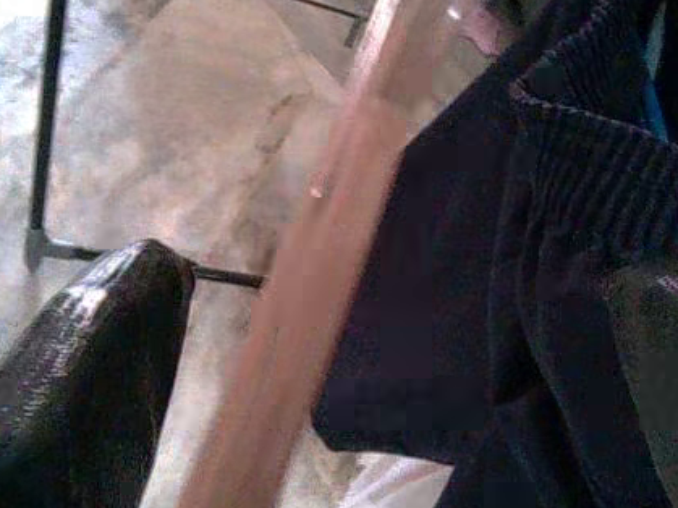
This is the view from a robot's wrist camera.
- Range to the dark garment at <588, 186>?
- 129 mm.
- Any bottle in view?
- No.
